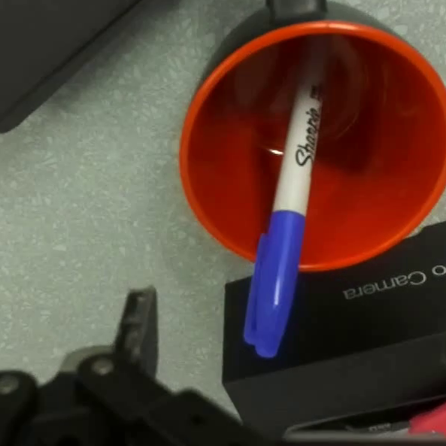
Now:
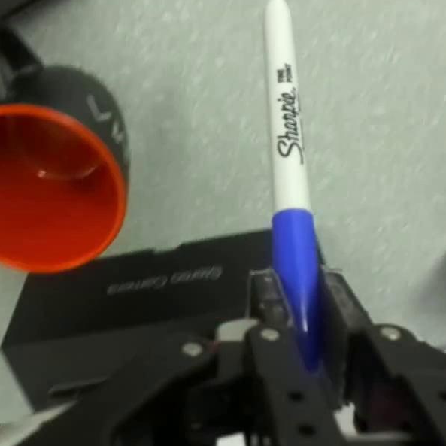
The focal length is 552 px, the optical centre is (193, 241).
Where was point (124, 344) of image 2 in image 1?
[390, 368]
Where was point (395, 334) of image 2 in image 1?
on the gripper
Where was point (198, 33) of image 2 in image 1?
out of view
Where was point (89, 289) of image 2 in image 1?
[317, 299]
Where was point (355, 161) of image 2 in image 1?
out of view
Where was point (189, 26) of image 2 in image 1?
out of view
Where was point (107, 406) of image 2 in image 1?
on the gripper
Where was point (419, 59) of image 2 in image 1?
out of view
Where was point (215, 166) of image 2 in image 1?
out of view
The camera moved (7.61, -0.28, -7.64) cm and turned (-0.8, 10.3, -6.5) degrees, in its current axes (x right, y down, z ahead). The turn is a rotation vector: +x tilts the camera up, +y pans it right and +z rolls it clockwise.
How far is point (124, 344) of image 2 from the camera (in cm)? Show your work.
Match in image 1: (390, 368)
Lens distortion: small
With the camera's turn undone = (390, 368) rotated by (0.8, -10.3, 6.5) degrees = (269, 370)
Shift in x = 269 - 124 = 145 px
Pixels from centre = 269 - 193 = 76 px
Depth = (focal length * move right - pixels from centre * move ahead) / shift = (552 * 7.61 - 76 * (-7.64)) / 145 = (4200.72 - (-580.64)) / 145 = 4781.36 / 145 = 33.0 cm
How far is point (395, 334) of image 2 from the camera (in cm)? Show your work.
Match in image 1: it moves with the camera, so can't triangulate
Depth ~ 12.7 cm
